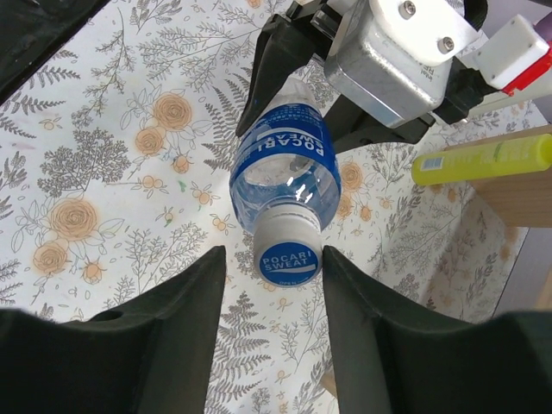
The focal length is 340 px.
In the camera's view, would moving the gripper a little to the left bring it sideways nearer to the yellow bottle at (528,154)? no
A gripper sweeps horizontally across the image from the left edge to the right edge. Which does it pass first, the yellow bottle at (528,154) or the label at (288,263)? the label
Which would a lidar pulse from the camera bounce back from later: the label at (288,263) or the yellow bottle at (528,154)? the yellow bottle
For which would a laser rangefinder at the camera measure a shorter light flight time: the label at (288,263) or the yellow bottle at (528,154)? the label
